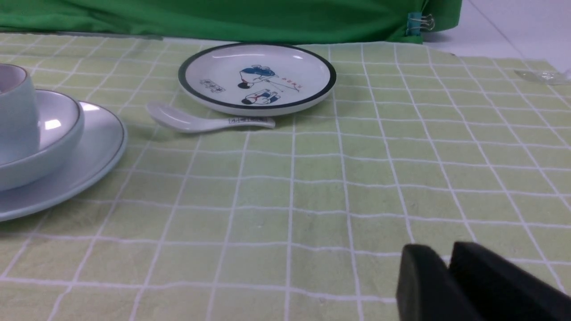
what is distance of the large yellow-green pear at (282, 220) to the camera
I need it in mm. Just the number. not in the image
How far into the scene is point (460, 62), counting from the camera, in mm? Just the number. 612
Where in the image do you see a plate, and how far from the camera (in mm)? (96, 149), 369 mm
